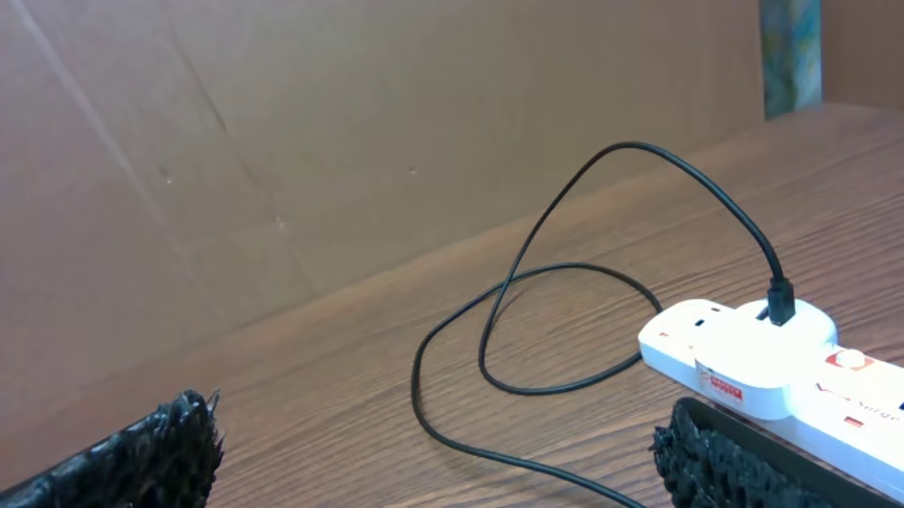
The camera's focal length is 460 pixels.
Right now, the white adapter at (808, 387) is 0.232 m from the gripper tips.
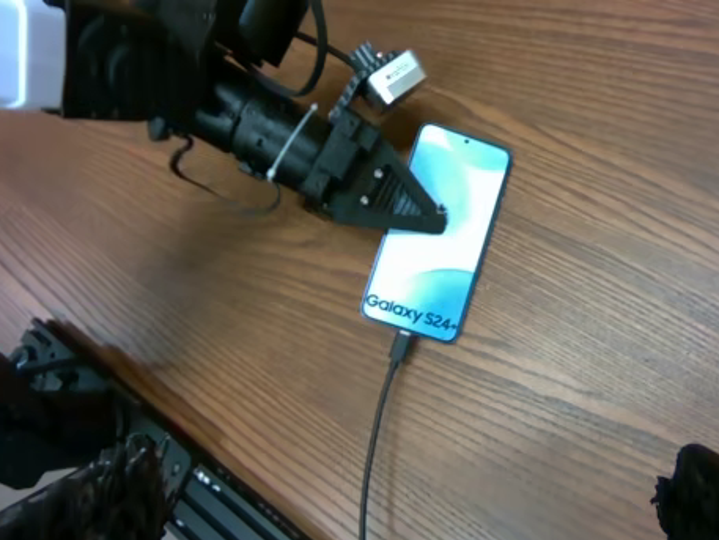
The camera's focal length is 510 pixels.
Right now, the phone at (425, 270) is 0.306 m from the gripper tips.
